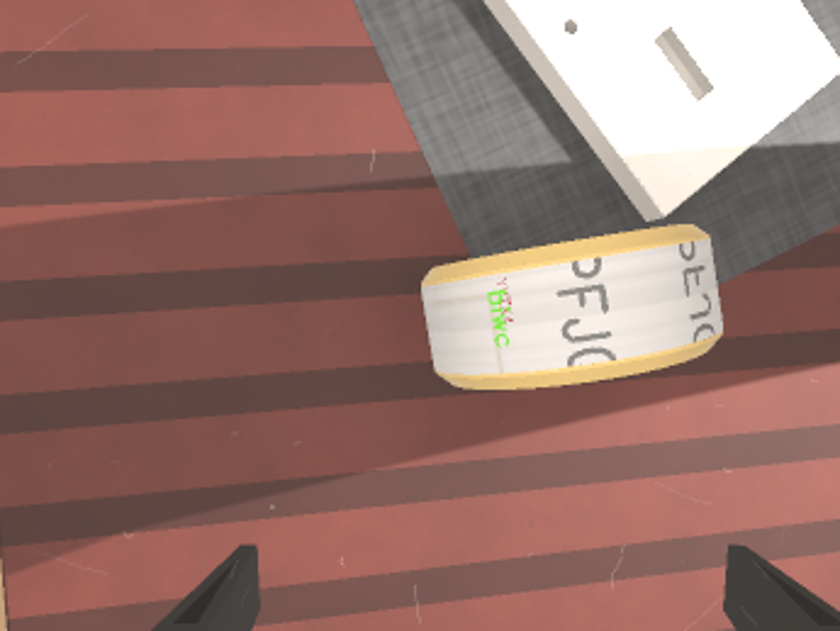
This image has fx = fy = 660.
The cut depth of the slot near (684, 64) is 0.7 centimeters.
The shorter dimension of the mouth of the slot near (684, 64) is 0.8 centimeters.
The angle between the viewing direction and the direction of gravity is 7°.
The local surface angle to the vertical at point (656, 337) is 81°.
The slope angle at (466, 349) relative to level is 60°.
